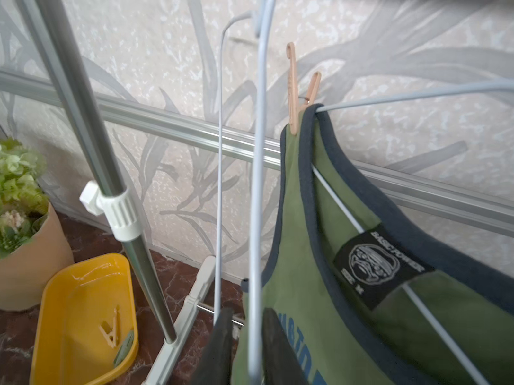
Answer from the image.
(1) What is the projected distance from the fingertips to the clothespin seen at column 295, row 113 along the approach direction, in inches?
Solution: Estimated 6.4 inches.
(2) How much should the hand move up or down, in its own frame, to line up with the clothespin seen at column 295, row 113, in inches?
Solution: Move 2.3 inches up.
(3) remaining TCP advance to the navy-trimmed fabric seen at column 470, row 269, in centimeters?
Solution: Close to 1.3 centimeters.
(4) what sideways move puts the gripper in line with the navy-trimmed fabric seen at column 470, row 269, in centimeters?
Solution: 10.3 centimeters to the right or so.
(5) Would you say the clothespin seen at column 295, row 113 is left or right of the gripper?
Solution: Right, that's it.
